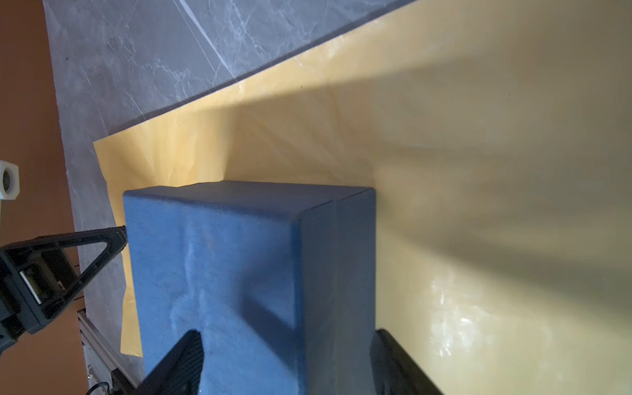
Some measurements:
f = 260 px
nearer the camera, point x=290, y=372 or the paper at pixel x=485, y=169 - Point x=290, y=372
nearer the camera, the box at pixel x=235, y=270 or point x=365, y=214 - The box at pixel x=235, y=270
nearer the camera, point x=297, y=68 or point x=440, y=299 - Point x=440, y=299
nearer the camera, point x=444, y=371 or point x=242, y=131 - Point x=444, y=371
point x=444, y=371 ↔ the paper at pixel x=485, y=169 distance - 9.3 centimetres
